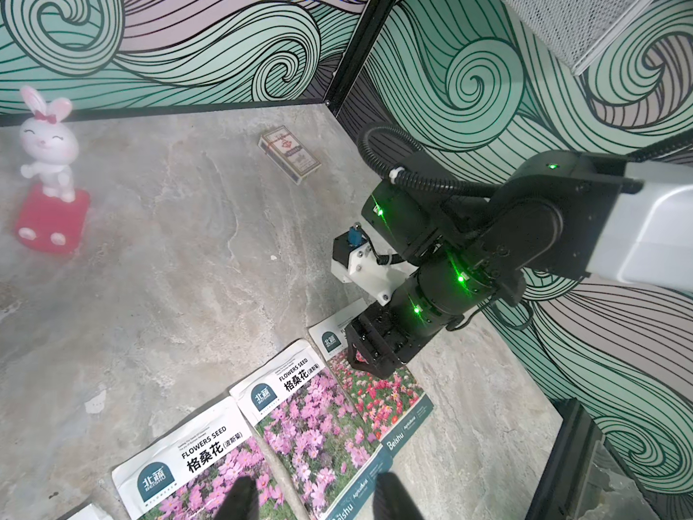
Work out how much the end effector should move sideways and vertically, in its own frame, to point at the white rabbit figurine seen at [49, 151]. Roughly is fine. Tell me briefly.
Go 234 millimetres to the left and 66 millimetres up.
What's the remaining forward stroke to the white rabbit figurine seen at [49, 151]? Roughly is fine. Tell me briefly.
That'd be 251 millimetres.
